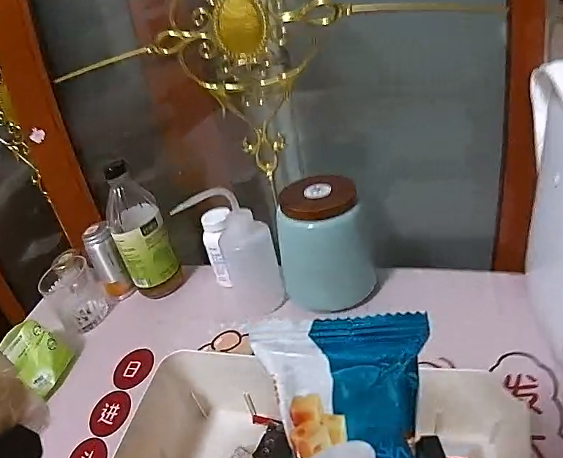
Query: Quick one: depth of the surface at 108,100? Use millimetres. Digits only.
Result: 589
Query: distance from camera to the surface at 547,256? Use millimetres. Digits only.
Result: 378
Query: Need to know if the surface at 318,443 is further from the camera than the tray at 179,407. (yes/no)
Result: No.
